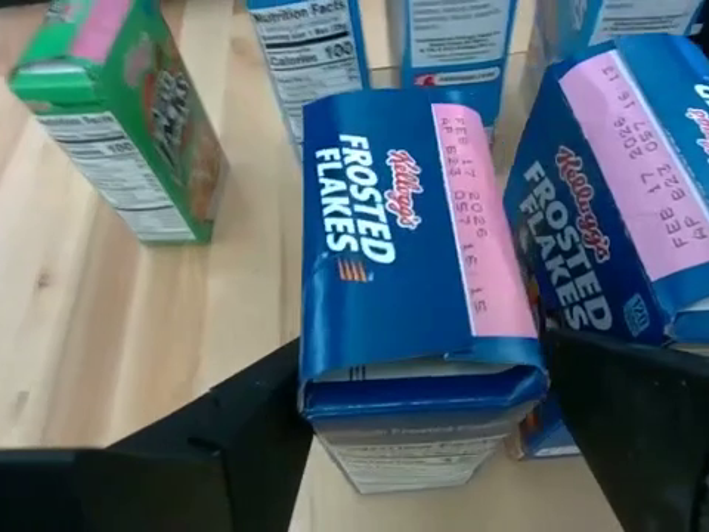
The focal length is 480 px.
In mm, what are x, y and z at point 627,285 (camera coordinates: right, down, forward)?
(50, 4, 84)

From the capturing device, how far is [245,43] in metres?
0.425

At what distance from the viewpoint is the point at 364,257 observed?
0.080 meters

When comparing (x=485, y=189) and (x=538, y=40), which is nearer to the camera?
(x=485, y=189)

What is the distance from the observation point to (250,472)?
0.230 feet

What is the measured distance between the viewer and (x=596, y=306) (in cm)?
9.5

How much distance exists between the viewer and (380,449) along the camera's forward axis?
108mm

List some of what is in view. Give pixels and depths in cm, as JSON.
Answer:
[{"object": "blue cereal box", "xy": [412, 250], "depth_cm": 8.1}]

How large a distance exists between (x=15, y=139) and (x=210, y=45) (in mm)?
171

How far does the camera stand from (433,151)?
0.093m

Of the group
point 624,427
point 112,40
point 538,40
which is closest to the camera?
point 624,427

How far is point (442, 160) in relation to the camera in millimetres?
92

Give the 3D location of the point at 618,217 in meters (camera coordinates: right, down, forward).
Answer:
(0.050, -0.009, 0.087)

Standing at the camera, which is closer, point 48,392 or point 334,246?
point 334,246

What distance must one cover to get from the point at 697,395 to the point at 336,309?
0.052 meters

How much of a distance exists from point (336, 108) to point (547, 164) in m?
0.055

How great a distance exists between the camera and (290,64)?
0.198m

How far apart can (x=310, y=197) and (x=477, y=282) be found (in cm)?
3.4
